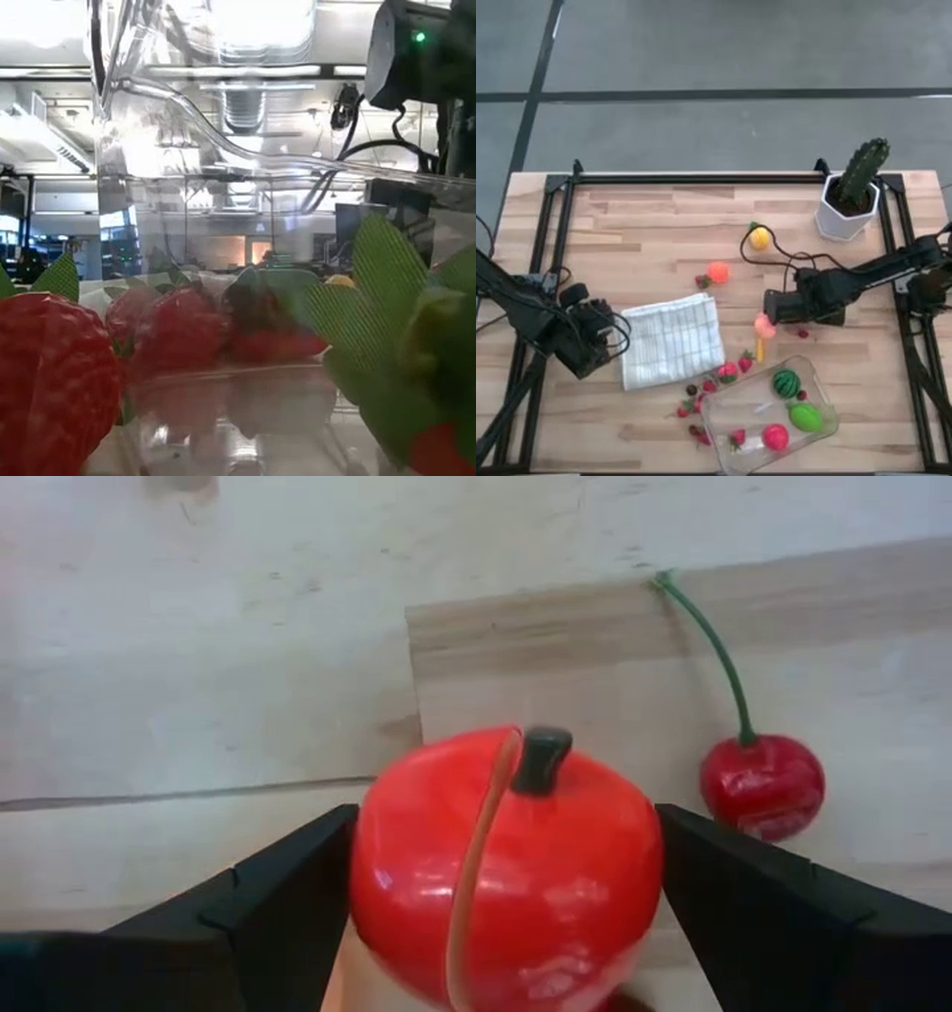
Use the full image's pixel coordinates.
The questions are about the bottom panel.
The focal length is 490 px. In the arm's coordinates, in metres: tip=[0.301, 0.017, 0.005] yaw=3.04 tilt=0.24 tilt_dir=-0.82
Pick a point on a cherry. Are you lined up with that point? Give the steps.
Cherry: at (762, 783)
Spot straight below the gripper: (520, 824)
Offset right in the image ~ 0.049 m
Offset up in the image ~ 0.012 m
Image right, in the arm's axes = (cos(yaw), sin(yaw)) = (cos(3.04), sin(3.04)) = (-0.995, 0.101)
Image up, in the arm's axes = (-sin(yaw), cos(yaw)) = (-0.101, -0.995)
Move = offset right * image right + offset up * image up = 0.049 * (-0.995, 0.101) + 0.012 * (-0.101, -0.995) = (-0.050, -0.007) m
Goal = tip + move = (0.301, 0.017) + (-0.050, -0.007) = (0.251, 0.010) m
Distance to move = sqrt((-0.050)**2 + (-0.007)**2) = 0.050 m
Lined up (within 0.02 m)? 0.050 >= 0.02, so no
